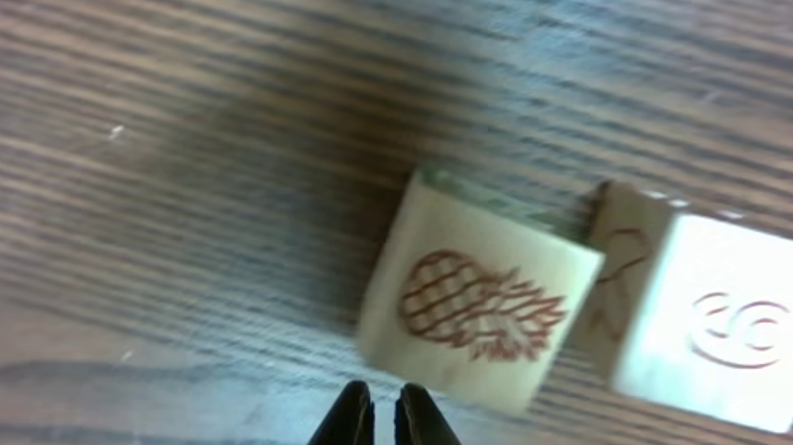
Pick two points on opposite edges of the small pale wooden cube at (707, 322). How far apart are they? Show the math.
Real span ≈ 3.0 cm
Endpoints: (680, 408), (738, 226)
Span in pixels = √((738 − 680)² + (408 − 226)²) = 191 px
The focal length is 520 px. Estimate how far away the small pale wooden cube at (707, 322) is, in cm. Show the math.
Depth = focal length × real span / span in pixels = 520 × 3.0 / 191 = 8.2 cm
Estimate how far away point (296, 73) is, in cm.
10.1
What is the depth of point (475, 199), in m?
0.10
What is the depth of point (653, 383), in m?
0.08
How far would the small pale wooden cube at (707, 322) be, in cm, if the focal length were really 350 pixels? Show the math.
Depth = focal length × real span / span in pixels = 350 × 3.0 / 191 = 5.5 cm
